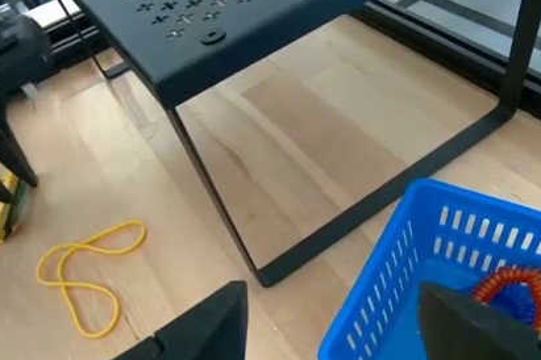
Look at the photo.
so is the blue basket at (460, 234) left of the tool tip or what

No

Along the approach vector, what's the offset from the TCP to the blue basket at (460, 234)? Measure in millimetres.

Roughly 120 mm ahead of the tips.

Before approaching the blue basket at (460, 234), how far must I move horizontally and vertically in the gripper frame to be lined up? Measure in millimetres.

Go 77 mm to the right and 29 mm down.

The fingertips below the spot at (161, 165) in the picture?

Yes.

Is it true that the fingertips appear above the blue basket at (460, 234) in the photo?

No.

